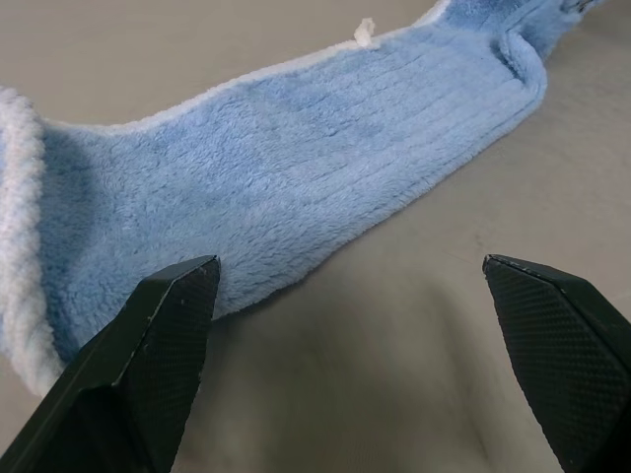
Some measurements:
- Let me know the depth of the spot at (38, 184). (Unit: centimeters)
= 9.6
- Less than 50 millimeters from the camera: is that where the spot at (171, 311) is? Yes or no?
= no
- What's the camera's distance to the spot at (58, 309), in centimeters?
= 8.6
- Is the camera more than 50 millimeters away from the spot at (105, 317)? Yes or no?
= yes
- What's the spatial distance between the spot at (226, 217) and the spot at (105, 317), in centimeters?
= 4.9
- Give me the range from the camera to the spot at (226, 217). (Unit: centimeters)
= 12.6
